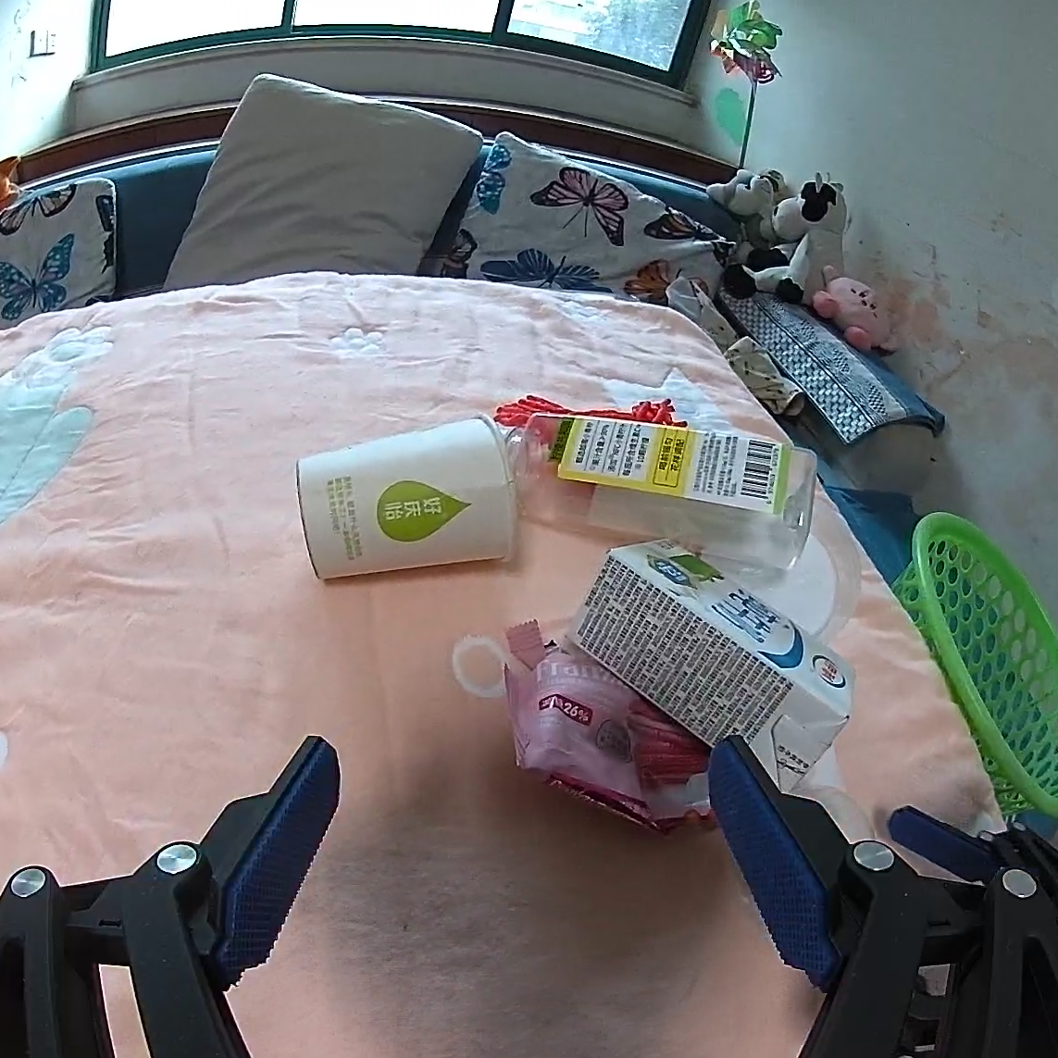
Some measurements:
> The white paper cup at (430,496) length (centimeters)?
8.4
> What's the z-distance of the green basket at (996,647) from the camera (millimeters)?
419
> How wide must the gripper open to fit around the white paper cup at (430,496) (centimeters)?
5.4
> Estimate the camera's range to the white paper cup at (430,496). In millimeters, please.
217
